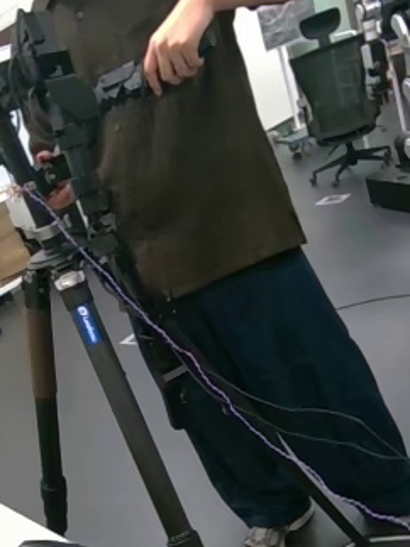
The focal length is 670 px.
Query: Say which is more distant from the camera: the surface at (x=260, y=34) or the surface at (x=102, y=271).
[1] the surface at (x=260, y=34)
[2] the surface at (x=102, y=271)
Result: 1
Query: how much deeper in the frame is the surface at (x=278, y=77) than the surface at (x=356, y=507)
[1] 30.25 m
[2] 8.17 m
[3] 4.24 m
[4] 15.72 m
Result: 3
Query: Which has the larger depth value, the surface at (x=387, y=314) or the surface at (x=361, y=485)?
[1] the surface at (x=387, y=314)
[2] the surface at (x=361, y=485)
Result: 1
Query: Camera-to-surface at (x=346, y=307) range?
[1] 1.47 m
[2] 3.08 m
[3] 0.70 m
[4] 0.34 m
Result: 2
